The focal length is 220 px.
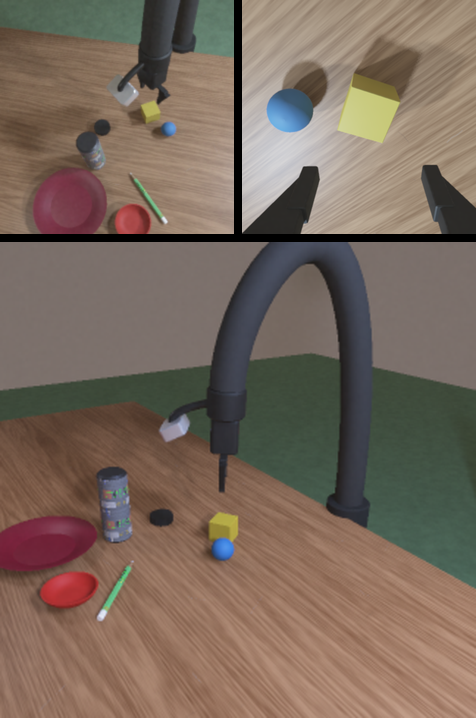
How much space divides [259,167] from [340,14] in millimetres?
188

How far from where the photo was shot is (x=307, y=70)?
20.8 centimetres

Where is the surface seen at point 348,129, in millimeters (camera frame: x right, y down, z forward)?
(-9, 11, 187)

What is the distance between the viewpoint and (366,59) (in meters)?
0.202

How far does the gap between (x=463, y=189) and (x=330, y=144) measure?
0.174 m

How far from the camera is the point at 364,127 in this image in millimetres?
186

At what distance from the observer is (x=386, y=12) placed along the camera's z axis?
18.5cm

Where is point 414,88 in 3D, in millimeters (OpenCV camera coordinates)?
(54, -28, 213)

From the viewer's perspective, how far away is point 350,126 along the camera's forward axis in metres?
0.186

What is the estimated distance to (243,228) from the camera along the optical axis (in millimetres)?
301

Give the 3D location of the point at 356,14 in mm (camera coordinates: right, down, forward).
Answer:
(-2, -87, 186)

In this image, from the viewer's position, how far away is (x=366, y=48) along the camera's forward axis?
0.198 metres

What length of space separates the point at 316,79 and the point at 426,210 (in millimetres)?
216

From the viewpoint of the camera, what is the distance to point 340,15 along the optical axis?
0.187 metres

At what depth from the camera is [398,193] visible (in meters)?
0.272
